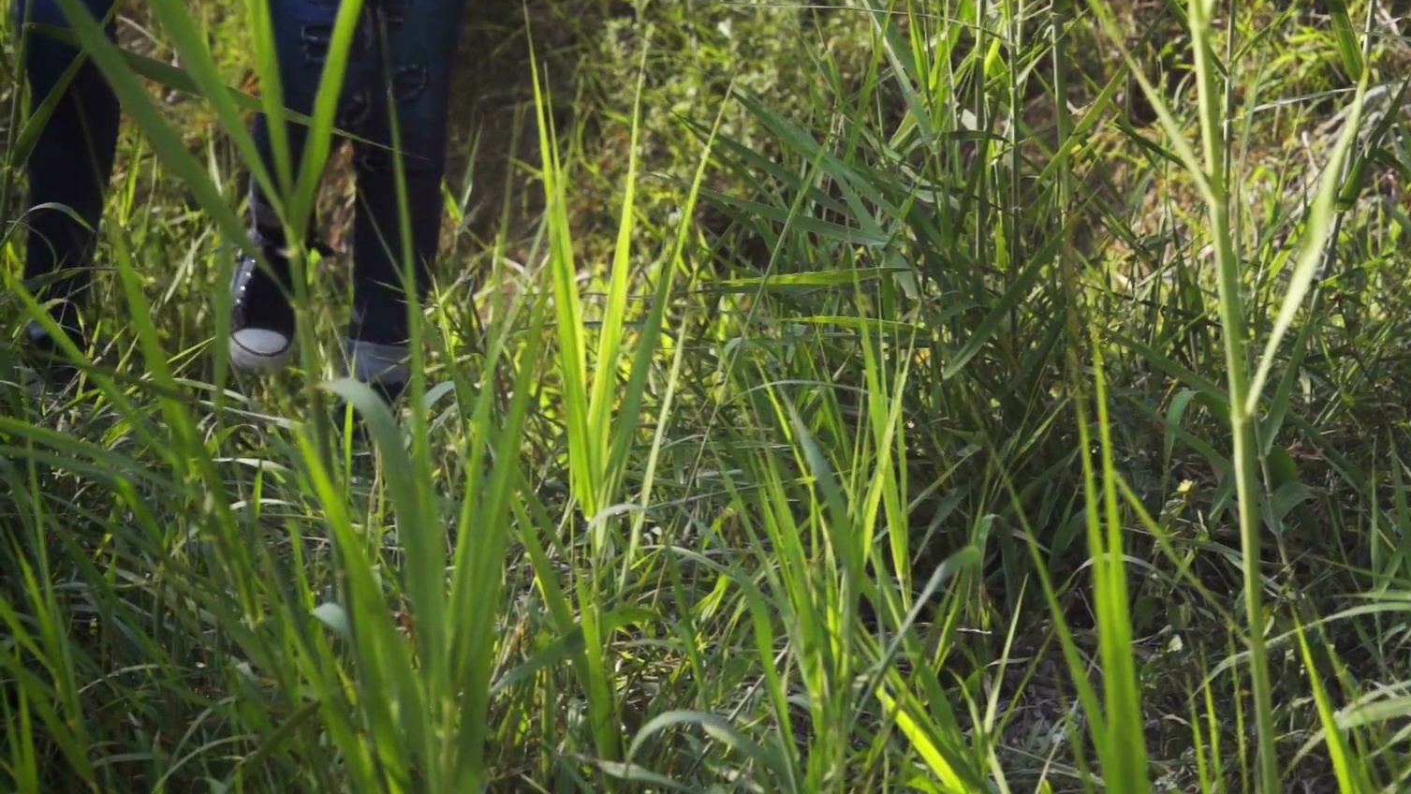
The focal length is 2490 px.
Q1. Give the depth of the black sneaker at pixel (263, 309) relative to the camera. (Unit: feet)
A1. ~11.9 feet

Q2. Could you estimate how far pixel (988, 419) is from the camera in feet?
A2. ~9.5 feet

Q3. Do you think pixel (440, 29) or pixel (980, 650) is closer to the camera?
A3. Pixel (980, 650)

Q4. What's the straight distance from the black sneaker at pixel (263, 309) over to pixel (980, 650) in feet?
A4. ~4.6 feet

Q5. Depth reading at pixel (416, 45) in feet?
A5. ~11.7 feet

